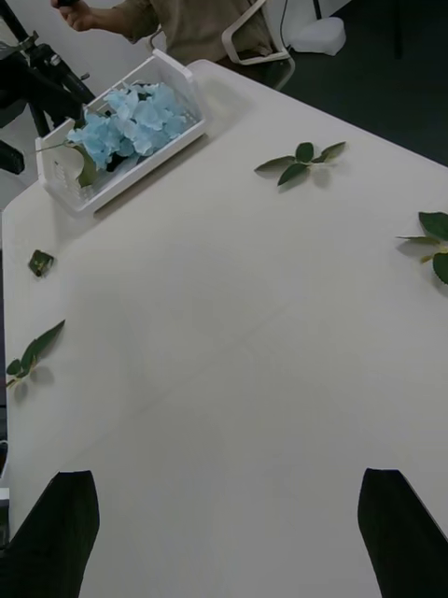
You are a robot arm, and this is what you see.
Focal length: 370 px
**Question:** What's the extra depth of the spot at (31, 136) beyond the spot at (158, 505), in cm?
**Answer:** The depth of the spot at (31, 136) exceeds that of the spot at (158, 505) by 170.4 cm.

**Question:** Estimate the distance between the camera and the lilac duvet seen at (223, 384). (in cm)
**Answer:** I don't see the lilac duvet anywhere in the frame.

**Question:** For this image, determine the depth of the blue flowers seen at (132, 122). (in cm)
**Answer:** The camera sees the blue flowers seen at (132, 122) at a depth of 73.3 cm.

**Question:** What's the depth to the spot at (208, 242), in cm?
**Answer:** The photo places the spot at (208, 242) at a depth of 59.3 cm.

